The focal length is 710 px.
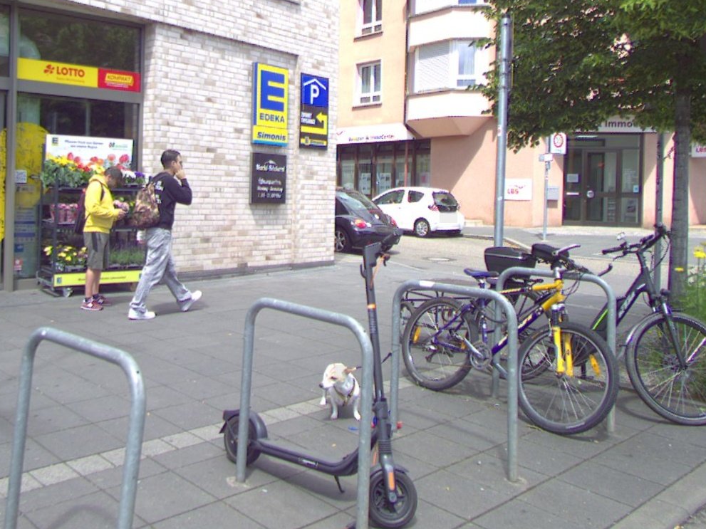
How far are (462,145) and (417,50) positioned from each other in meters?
3.85

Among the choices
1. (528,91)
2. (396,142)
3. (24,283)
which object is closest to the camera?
(528,91)

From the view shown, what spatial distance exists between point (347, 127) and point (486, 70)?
2185 cm

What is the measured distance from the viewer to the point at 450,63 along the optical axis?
24875 mm

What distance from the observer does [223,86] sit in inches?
416

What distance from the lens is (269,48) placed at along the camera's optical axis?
11351mm

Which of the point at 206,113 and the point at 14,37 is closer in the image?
the point at 14,37

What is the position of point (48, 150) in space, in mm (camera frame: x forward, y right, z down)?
(8523, -3903, -1396)

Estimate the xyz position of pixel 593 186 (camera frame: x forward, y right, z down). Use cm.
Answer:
(2709, 830, -274)

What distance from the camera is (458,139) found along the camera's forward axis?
85.1 ft

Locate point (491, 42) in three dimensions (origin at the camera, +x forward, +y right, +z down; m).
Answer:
(7.03, 1.31, -2.06)

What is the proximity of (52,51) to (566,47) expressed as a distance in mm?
7821

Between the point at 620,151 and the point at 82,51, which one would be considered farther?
the point at 620,151

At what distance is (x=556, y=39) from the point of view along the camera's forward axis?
701 centimetres

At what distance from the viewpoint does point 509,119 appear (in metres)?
7.54

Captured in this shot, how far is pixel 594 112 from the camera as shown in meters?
7.49

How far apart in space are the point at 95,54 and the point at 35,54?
1.06 meters

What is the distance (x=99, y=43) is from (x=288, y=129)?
3.49 metres

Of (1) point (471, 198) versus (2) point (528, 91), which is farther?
(1) point (471, 198)

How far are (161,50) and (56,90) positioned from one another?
1.63 m

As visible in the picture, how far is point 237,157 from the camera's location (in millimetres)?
10953

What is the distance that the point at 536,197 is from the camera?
2411cm

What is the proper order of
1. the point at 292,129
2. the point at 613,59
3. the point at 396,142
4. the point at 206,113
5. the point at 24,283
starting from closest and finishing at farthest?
the point at 613,59
the point at 24,283
the point at 206,113
the point at 292,129
the point at 396,142
